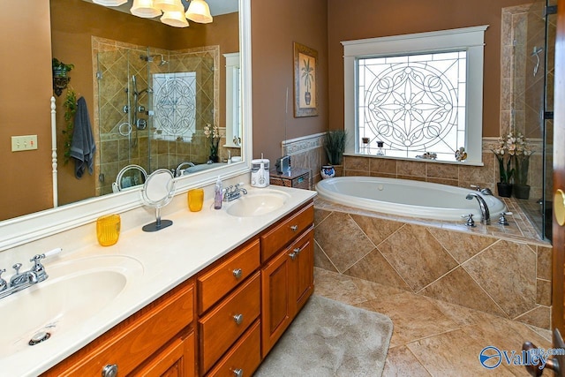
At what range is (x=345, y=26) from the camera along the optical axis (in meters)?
4.21

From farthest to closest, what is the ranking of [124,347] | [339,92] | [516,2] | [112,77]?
[339,92]
[516,2]
[112,77]
[124,347]

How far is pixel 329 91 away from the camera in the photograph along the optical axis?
174 inches

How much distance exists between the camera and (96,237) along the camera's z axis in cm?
150

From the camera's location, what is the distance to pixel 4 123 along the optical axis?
4.00ft

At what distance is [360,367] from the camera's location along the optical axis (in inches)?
76.6

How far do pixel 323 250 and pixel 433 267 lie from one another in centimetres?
89

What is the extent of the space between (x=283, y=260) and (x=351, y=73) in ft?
9.78

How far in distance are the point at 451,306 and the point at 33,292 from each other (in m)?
2.50

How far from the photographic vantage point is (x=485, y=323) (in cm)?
234

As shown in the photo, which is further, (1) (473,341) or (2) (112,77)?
(1) (473,341)

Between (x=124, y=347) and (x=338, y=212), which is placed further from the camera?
(x=338, y=212)

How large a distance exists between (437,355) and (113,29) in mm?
2393

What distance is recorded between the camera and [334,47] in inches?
170

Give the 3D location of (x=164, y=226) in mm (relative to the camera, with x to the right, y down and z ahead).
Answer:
(-571, 184, 1729)

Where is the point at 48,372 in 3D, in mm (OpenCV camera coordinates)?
(-542, 425, 825)

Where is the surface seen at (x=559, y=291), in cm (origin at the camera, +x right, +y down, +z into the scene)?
(54, 20, 69)

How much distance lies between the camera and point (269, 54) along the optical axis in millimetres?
3018

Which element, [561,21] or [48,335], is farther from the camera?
[48,335]

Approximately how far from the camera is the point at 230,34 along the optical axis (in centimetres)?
245

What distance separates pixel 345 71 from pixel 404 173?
1411 mm

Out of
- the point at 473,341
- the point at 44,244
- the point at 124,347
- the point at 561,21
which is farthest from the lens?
the point at 473,341

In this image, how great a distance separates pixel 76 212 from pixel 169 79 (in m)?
0.90
